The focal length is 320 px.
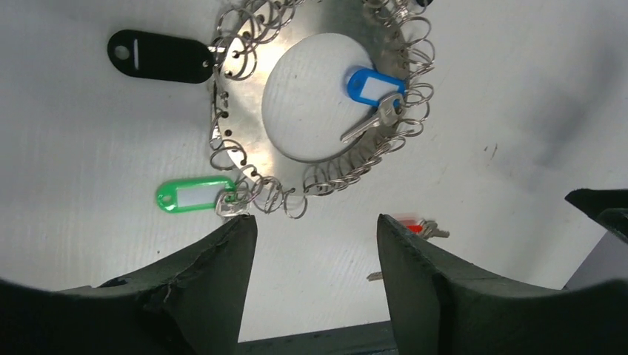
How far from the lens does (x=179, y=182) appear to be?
18.8 centimetres

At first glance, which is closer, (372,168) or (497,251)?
(372,168)

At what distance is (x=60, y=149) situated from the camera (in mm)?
154

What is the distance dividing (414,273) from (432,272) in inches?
0.47

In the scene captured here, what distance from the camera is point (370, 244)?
0.968ft

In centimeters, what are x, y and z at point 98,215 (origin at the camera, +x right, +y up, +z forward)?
(-12.2, -2.0, 17.6)

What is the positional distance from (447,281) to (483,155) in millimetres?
270

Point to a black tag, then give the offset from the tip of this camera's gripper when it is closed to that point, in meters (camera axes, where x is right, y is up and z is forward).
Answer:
(158, 56), offset (-0.074, 0.077, 0.001)

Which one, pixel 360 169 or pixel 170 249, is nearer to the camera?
pixel 170 249

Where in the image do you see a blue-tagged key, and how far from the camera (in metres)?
(369,85), 0.210 metres

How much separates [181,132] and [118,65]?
4.3cm

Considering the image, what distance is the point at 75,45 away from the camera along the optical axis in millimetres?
139

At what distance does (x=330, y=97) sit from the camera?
0.206 meters

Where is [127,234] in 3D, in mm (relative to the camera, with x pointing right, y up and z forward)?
(-113, -32, 189)

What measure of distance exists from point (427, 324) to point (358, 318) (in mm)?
290

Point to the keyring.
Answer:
(248, 126)

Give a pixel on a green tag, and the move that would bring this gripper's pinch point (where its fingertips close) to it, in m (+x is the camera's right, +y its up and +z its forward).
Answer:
(193, 196), offset (-0.075, 0.009, 0.046)

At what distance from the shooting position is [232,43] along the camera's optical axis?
164 mm

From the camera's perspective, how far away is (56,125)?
14.9 cm

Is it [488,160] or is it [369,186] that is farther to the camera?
[488,160]

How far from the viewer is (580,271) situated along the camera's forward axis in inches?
27.24
